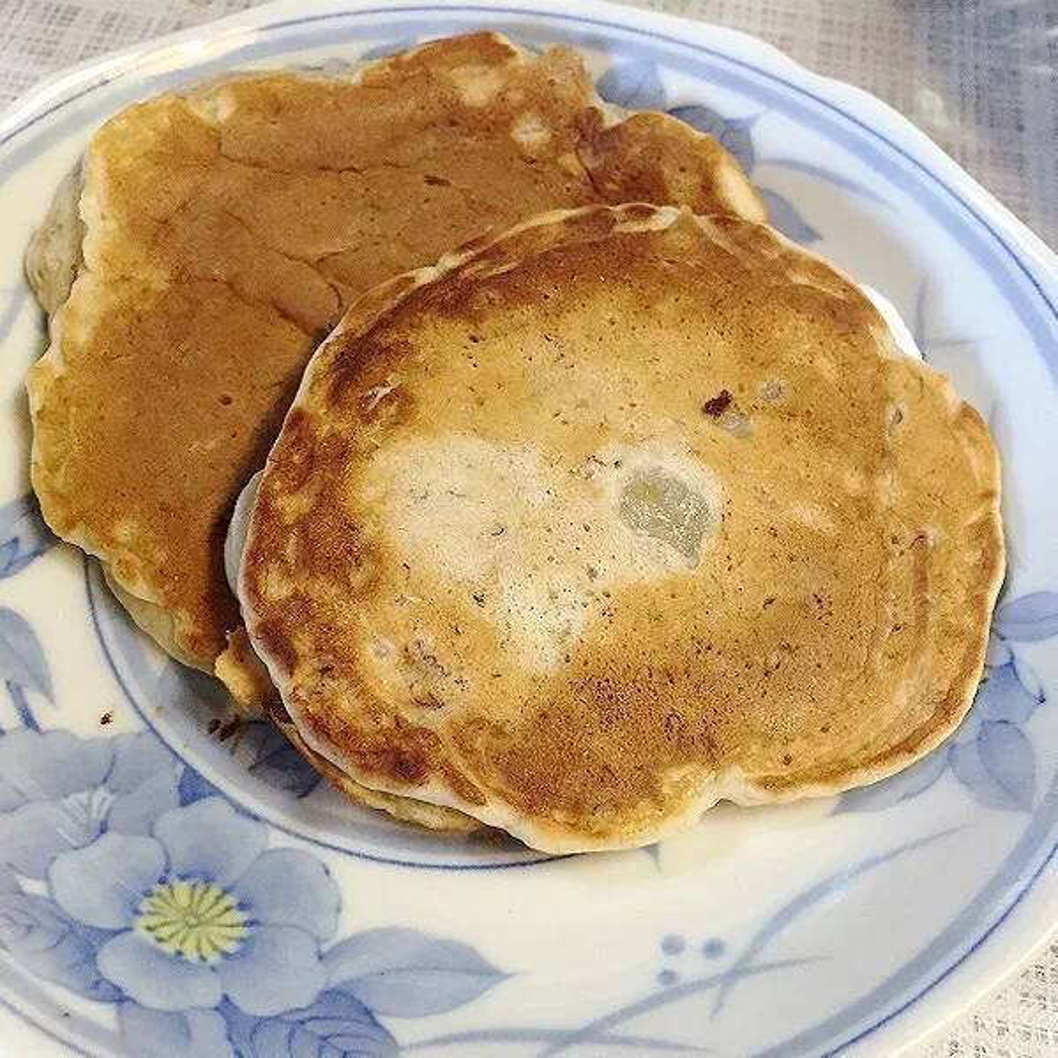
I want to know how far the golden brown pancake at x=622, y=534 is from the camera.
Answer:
Around 292 mm.
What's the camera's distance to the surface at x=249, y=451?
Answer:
Around 306 mm.
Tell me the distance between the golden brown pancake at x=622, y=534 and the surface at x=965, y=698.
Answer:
Around 62 mm.
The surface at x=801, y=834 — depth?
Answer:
Around 286 mm.
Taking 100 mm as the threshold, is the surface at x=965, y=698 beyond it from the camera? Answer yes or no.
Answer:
Yes.
